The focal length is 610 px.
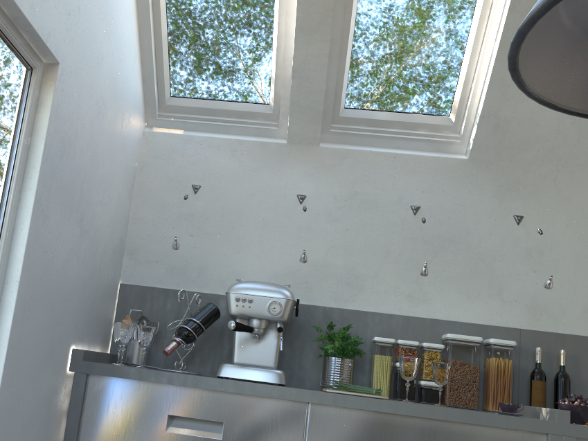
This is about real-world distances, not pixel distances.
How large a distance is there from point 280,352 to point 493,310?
113 cm

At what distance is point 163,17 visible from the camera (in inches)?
127

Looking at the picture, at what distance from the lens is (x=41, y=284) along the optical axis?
7.20 ft

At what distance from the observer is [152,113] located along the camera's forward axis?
11.3 feet

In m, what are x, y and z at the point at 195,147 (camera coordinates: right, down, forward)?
(-0.55, -0.41, 3.39)

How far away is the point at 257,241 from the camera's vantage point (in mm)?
3256

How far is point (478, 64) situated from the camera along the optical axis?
3.21 metres

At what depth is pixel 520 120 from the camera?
325cm

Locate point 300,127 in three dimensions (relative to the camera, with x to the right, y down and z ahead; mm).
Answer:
(36, -505, 3345)

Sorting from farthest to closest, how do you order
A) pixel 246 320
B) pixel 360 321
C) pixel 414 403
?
1. pixel 360 321
2. pixel 246 320
3. pixel 414 403

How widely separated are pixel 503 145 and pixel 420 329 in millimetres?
1073

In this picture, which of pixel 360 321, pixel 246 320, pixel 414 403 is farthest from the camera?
pixel 360 321

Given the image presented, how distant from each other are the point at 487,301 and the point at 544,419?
2.35 feet

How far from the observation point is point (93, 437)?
2471mm

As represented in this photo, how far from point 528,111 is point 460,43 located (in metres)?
0.48

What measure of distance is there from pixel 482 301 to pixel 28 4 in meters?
2.47

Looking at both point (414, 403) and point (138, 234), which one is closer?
point (414, 403)

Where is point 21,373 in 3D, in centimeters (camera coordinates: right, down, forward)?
(-98, 55, 207)

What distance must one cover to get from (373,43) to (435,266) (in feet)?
3.95

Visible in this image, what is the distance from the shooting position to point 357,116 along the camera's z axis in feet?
11.3

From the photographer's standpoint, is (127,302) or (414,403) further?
(127,302)

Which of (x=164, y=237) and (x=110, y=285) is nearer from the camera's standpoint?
(x=110, y=285)

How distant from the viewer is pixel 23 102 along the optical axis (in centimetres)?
211
